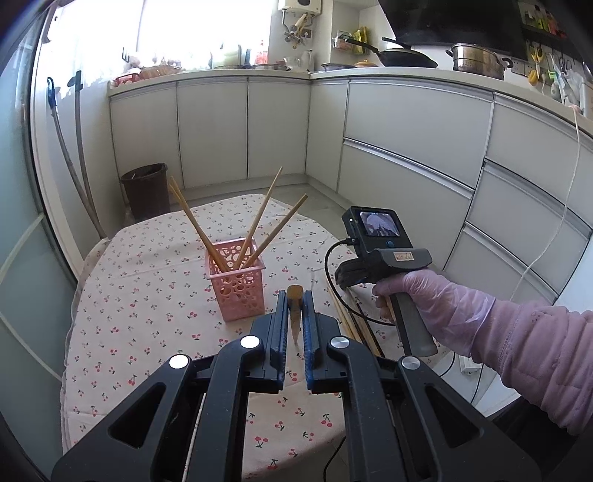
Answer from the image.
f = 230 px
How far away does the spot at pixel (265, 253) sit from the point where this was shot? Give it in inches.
19.0 in

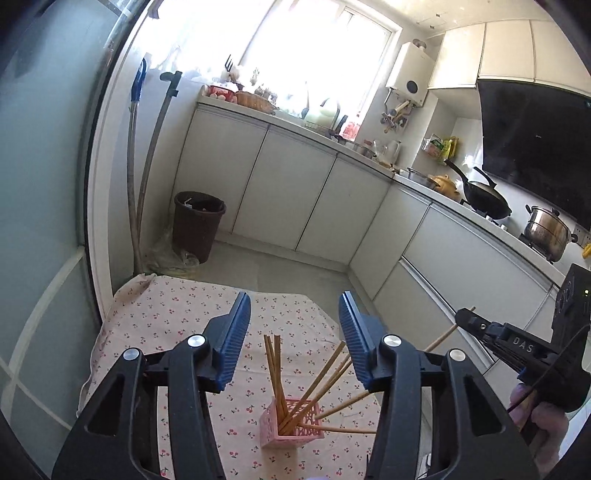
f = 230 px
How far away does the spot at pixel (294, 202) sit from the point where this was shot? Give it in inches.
50.0 in

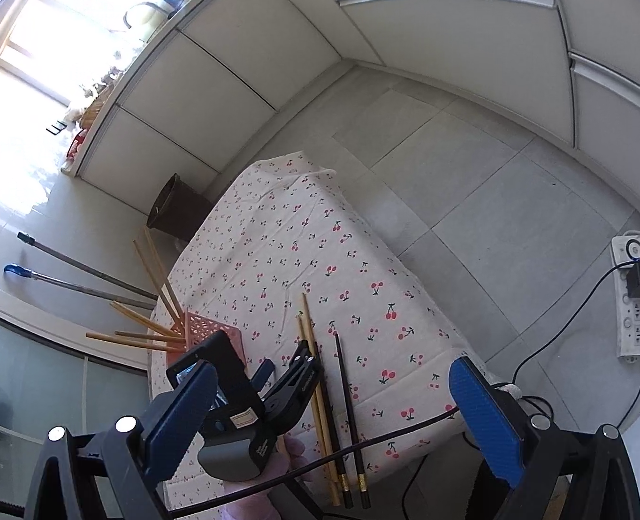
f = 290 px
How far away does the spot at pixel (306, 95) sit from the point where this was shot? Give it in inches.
47.6 in

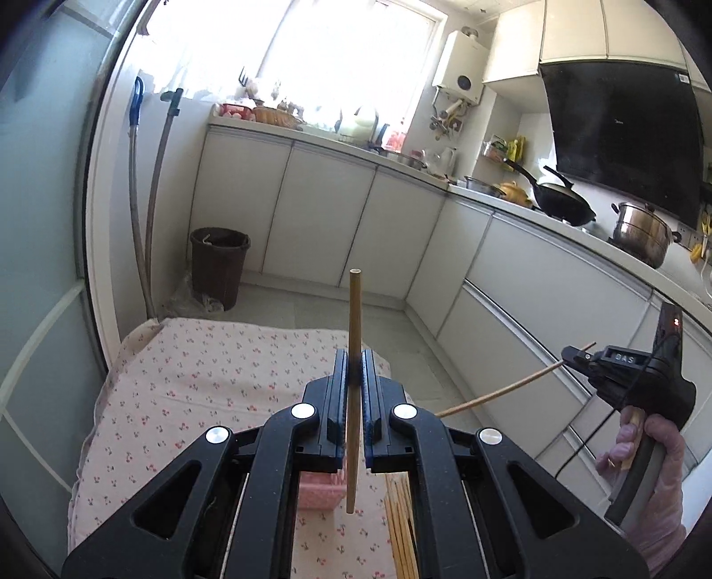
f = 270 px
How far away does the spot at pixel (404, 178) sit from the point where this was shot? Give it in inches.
48.7 in

